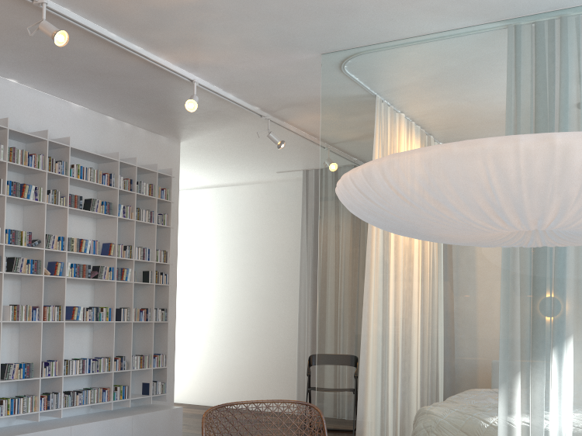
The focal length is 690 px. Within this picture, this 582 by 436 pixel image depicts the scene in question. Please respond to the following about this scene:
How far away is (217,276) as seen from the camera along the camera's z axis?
860 cm

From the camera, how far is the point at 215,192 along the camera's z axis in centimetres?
879

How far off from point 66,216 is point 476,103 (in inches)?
119

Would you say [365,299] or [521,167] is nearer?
[521,167]

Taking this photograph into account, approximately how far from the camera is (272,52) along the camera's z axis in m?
4.42

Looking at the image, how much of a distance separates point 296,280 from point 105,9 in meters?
4.69

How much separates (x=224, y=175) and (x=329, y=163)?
4.06 meters

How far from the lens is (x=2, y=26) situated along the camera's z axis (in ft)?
13.5

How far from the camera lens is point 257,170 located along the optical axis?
7.88 metres

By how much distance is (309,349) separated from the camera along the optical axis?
293 inches

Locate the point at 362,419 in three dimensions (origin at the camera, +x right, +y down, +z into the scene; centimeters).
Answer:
(42, 119, 395)

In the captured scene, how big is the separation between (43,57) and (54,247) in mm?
1316

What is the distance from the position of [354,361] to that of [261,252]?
439cm

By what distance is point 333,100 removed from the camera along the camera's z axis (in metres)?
4.34

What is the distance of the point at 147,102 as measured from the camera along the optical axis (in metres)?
5.49

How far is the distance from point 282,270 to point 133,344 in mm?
2611

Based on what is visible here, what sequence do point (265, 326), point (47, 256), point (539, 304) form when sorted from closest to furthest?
point (539, 304)
point (47, 256)
point (265, 326)

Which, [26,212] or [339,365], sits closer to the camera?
[339,365]

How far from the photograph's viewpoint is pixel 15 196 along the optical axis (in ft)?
15.6

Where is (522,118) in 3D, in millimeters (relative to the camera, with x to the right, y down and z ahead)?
(1246, -532, 3755)

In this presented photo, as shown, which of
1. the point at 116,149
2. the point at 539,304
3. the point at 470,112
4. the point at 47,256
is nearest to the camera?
the point at 539,304

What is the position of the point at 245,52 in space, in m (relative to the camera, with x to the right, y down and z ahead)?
(-0.28, -1.03, 4.43)

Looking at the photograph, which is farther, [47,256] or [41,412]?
[47,256]
